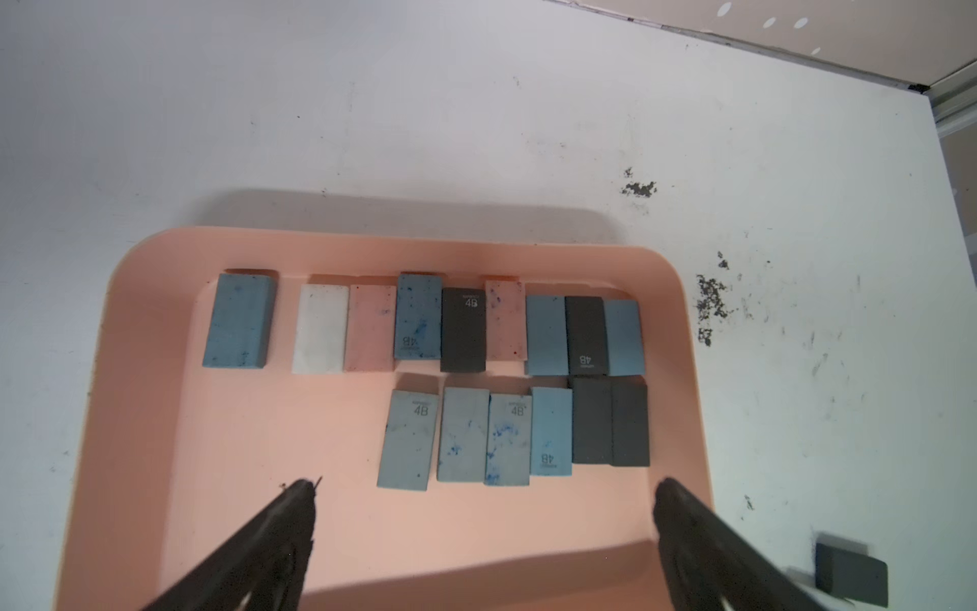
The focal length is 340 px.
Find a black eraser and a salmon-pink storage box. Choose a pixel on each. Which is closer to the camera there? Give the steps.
Black eraser: pixel (463, 302), depth: about 19.7 cm
Salmon-pink storage box: pixel (198, 440), depth: about 16.7 cm
Compare the depths: 16.7 < 19.7
Closer to the camera: salmon-pink storage box
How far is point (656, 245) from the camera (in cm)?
24.4
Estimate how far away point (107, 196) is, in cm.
18.0
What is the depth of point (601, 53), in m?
0.267
